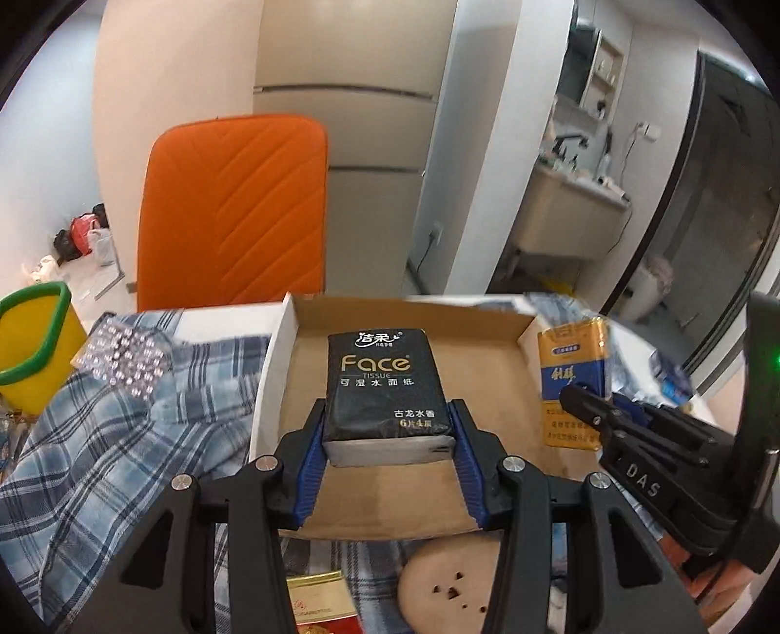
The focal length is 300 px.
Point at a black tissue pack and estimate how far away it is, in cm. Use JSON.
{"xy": [385, 410], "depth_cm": 10.4}
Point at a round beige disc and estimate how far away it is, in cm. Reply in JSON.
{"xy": [445, 584], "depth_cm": 12.9}
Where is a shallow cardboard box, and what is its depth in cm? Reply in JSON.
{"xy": [486, 353], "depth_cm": 28.4}
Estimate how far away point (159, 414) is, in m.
0.177
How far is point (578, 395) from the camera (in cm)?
15.8
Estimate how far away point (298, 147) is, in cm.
34.4
